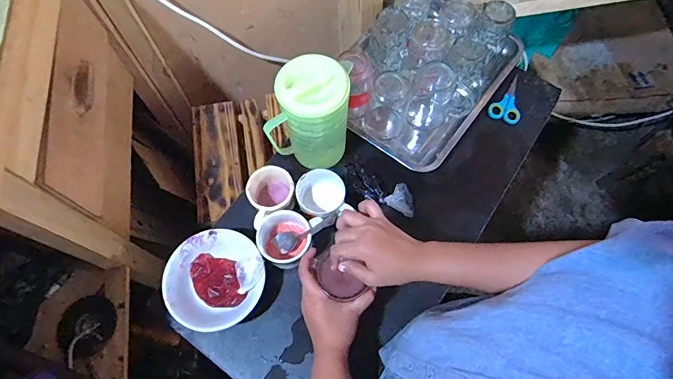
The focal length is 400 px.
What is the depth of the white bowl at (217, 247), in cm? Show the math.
Opposite edges: (161, 282), (265, 281)
True span ~ 16.9 cm
Apparent span = sqrt((265 - 161)**2 + (282 - 281)**2) = 104 px
Depth = focal length * true span / apparent span = 400 * 16.9 / 104 = 65.0 cm
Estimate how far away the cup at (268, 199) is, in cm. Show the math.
Opposite edges: (258, 168), (258, 229)
True span ~ 10.4 cm
Apparent span = 229 - 168 = 61 px
Depth = focal length * true span / apparent span = 400 * 10.4 / 61 = 68.2 cm
